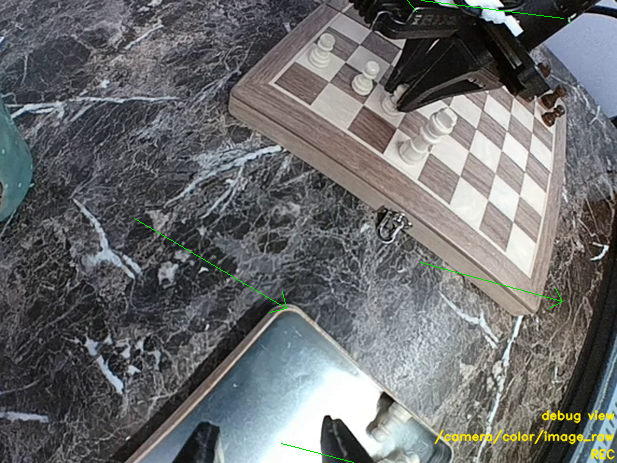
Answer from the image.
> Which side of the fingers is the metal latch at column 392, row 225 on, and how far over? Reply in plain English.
Measured sideways from the fingers, the position of the metal latch at column 392, row 225 is 8.9 cm right.
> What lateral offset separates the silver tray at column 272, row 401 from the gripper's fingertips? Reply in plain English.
The TCP must translate sideways to align with the silver tray at column 272, row 401, by 0.3 cm right.
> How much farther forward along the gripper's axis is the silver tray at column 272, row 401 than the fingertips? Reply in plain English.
The along-axis distance from the fingertips to the silver tray at column 272, row 401 works out to 9.0 cm.
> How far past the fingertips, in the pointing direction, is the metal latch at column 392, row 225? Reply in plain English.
The forward distance from the fingertips along the tool axis to the metal latch at column 392, row 225 is 17.5 cm.
